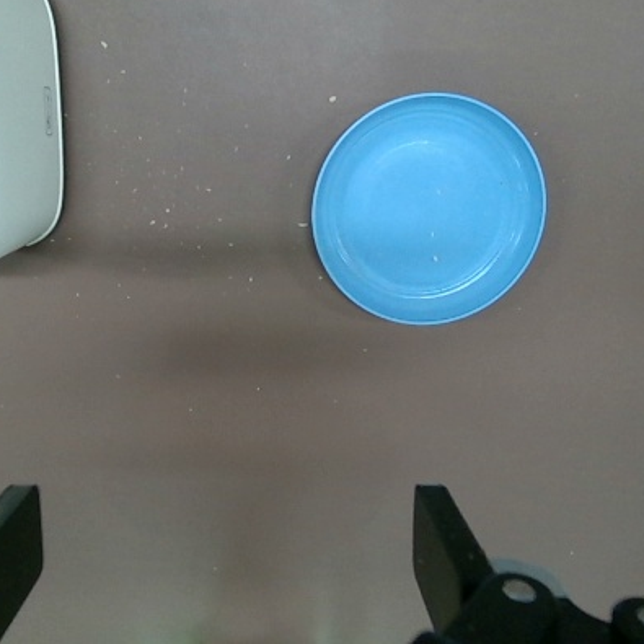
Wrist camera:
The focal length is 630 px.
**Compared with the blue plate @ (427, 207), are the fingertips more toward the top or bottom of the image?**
The fingertips are nearer the bottom of the image than the blue plate @ (427, 207).

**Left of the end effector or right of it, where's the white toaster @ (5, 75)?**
It's left for the white toaster @ (5, 75).

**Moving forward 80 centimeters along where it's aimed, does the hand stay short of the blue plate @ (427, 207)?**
nope

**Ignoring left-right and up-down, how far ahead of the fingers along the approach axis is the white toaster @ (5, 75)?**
Approximately 26.9 centimeters.

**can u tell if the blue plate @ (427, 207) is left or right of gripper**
Right, no doubt.

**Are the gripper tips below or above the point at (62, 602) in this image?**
The gripper tips appear above the point at (62, 602) in the image.

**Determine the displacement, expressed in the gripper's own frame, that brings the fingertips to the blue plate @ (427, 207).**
Move the gripper 14.7 centimeters to the right, 7.3 centimeters up and 39.4 centimeters forward.

